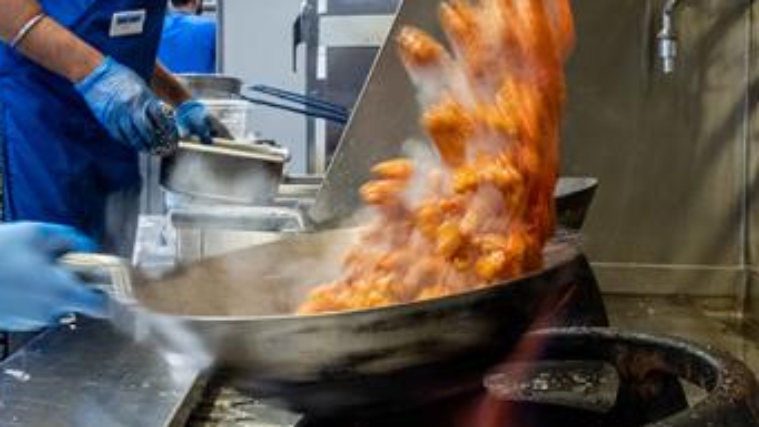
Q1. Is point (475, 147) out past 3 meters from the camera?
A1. No.

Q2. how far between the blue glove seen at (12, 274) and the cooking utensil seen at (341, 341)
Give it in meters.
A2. Around 0.42 meters.

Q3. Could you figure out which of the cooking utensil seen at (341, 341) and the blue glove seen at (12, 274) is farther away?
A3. The blue glove.

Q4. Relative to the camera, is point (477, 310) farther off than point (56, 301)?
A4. No.

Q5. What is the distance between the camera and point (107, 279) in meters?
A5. Around 1.53 meters.

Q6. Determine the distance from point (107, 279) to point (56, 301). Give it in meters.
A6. Around 0.10 meters.

